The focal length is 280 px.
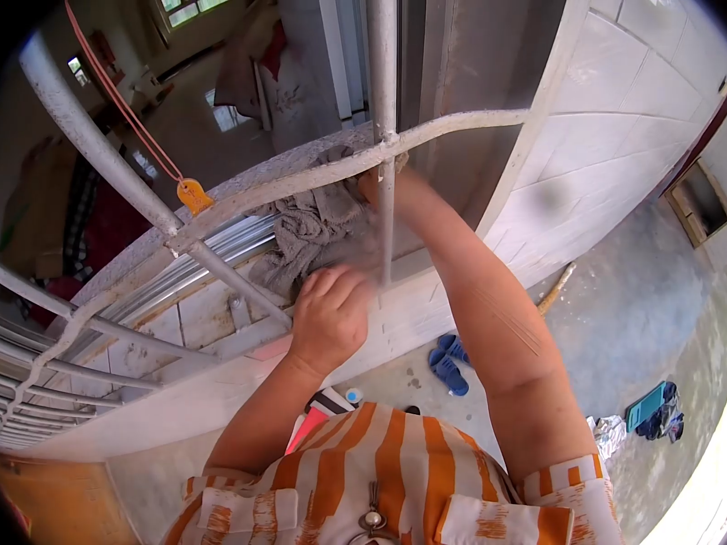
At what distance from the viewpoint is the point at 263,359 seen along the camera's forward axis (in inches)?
15.95

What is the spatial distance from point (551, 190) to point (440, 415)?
3.923 ft

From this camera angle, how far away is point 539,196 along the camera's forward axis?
290 millimetres

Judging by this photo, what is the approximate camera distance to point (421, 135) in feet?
0.444

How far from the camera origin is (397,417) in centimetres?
36.1

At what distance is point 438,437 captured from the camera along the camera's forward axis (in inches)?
10.66

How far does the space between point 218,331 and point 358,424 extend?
0.227m

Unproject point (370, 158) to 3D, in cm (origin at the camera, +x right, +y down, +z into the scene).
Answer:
(0.3, -5.9, 13.5)

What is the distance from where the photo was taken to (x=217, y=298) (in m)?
0.344

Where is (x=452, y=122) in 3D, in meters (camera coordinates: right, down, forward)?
(0.048, -0.085, 0.135)

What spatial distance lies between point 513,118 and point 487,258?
12.7 centimetres

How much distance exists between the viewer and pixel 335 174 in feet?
0.443

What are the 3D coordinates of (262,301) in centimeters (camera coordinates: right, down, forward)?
(-8.8, 2.4, 22.9)

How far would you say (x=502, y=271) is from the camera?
0.230m

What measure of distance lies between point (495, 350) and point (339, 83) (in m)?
0.491

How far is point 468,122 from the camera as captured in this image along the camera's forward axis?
0.139 metres
